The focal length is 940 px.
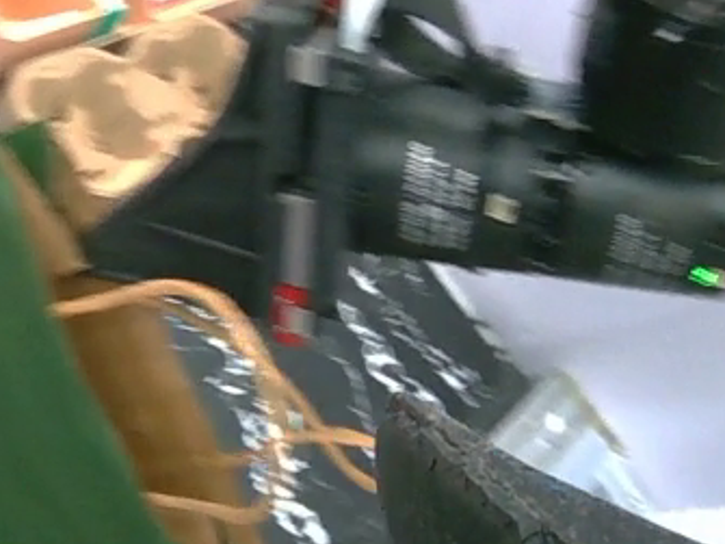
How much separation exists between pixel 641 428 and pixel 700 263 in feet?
2.108

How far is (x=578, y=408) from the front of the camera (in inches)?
35.05

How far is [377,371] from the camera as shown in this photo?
0.760 meters

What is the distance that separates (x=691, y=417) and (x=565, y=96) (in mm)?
637

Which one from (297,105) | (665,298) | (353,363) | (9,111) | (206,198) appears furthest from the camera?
(665,298)

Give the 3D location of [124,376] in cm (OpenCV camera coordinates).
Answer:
(-8.7, 3.8, 33.4)

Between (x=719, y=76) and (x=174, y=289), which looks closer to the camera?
(x=719, y=76)

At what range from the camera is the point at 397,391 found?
765 millimetres

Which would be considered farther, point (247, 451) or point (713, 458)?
point (713, 458)

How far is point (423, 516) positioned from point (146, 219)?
0.673 feet

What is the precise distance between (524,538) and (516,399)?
0.773 meters

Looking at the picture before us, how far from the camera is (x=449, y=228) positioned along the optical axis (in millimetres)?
275

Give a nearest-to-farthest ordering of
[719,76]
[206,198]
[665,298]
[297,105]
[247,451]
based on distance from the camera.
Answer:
[719,76] → [297,105] → [206,198] → [247,451] → [665,298]

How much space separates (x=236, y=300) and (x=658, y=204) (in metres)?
0.129

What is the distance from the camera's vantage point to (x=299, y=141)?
0.272 metres

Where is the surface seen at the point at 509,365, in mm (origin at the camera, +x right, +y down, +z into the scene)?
(124, 82, 866)

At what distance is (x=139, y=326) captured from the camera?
0.330 m

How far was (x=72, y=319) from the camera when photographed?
32.4 centimetres

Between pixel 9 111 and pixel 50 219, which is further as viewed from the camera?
pixel 9 111

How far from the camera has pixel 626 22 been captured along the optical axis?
0.219 m

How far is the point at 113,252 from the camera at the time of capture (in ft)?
1.035

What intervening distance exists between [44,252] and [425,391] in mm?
517

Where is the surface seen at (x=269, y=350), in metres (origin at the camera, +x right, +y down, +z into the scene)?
(-0.071, 0.058, 0.699)
